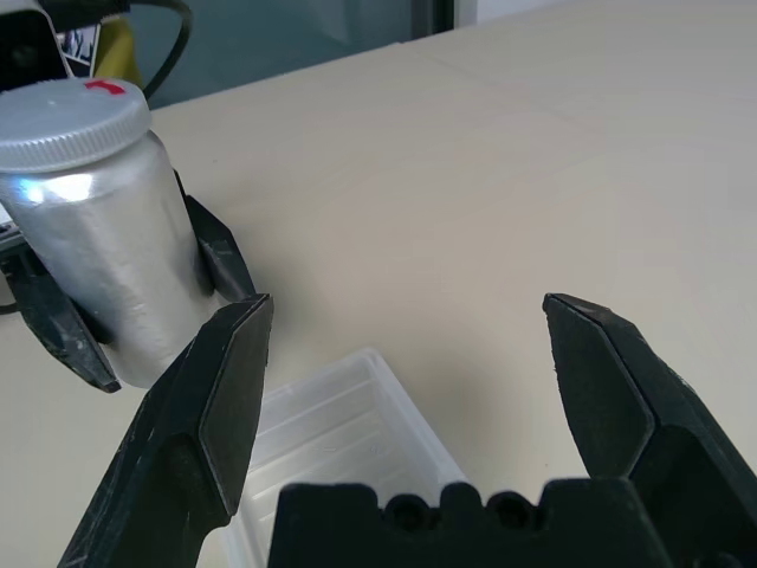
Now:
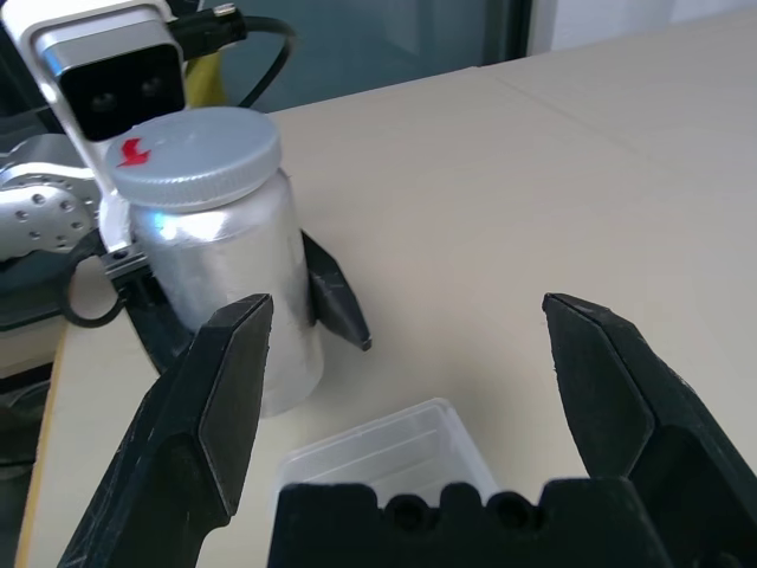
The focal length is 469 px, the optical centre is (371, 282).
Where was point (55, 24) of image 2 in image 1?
out of view
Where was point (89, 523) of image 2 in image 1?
on the gripper
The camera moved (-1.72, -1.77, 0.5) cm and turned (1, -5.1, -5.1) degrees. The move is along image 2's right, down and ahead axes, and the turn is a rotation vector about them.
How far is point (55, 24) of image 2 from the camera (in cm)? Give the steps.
Same point in image 1: out of view, so can't triangulate
Depth ~ 13.1 cm
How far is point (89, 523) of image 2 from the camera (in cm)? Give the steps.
Same point in image 1: it moves with the camera, so can't triangulate
Depth ~ 6.4 cm
